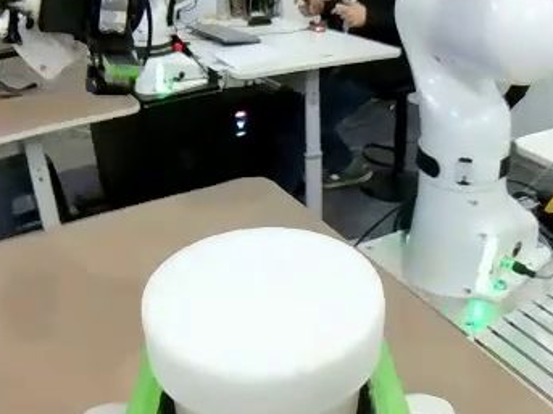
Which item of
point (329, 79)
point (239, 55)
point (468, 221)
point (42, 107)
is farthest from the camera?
point (329, 79)

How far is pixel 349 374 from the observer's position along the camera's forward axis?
10.6 cm

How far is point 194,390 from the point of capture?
4.13 inches

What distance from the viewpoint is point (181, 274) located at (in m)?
0.123

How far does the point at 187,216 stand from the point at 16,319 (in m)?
0.243

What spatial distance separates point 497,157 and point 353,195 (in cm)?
209.8

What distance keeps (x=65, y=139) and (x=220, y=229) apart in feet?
10.279

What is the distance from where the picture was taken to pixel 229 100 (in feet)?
8.678

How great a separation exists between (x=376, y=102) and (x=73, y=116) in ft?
4.428

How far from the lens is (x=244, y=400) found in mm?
101

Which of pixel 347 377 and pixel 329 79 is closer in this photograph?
pixel 347 377

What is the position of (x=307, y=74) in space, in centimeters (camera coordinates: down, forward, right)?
(-43.3, 188.0, 10.1)

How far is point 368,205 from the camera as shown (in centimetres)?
265.0

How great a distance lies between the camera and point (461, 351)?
1.472 ft

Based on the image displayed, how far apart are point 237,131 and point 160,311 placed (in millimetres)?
2535

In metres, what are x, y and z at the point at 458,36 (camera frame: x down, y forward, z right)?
(-0.177, 0.568, 0.189)

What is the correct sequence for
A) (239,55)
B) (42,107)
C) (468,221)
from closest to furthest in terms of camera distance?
(468,221), (42,107), (239,55)

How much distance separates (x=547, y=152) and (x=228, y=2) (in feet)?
6.765

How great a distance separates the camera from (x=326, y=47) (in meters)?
1.938

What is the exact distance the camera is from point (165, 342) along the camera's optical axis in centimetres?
10.8

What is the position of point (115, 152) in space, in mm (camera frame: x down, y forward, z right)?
(-215, 2223, -631)

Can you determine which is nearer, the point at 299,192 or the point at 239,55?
the point at 239,55
